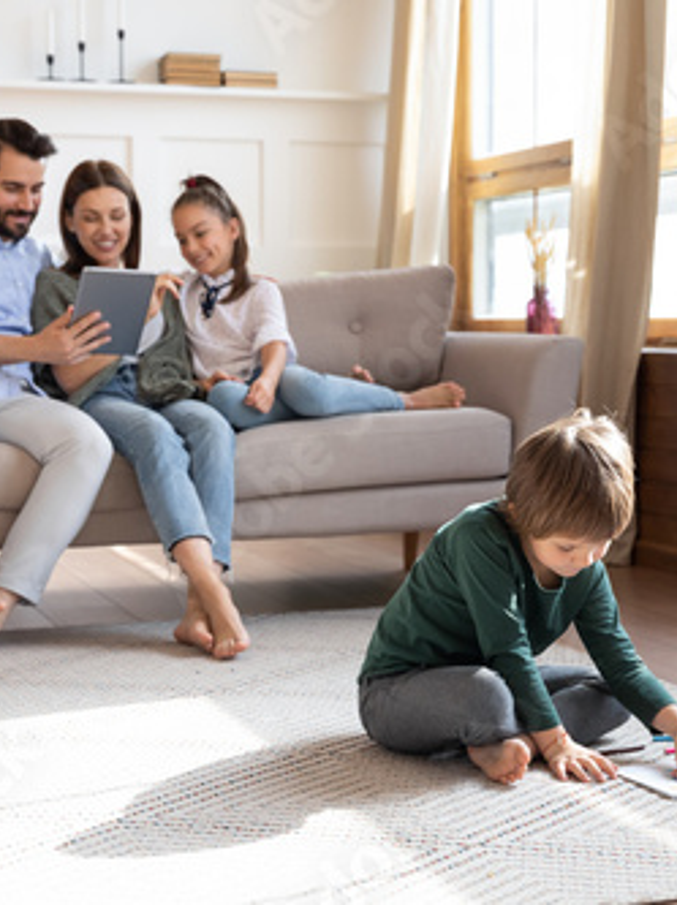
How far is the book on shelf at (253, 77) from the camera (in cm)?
541.0
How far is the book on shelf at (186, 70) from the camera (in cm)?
535.9
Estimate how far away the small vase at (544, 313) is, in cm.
438.3
